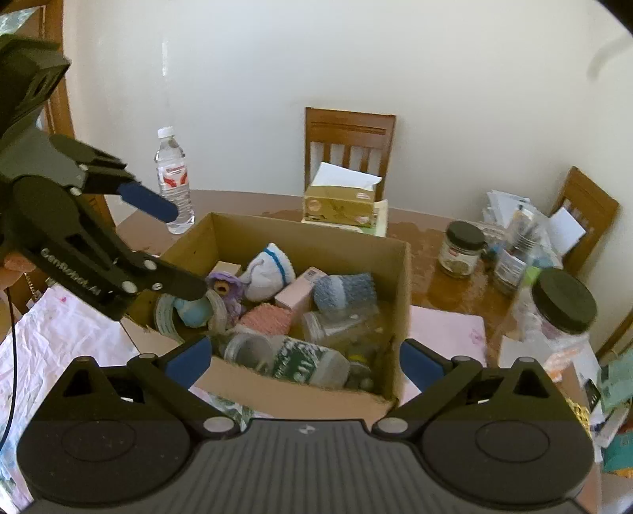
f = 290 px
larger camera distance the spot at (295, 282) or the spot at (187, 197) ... the spot at (187, 197)
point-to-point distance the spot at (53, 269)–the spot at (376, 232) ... 50.7 cm
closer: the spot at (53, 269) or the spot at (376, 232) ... the spot at (53, 269)
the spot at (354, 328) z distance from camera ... 33.8 cm
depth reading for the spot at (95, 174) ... 15.3 cm
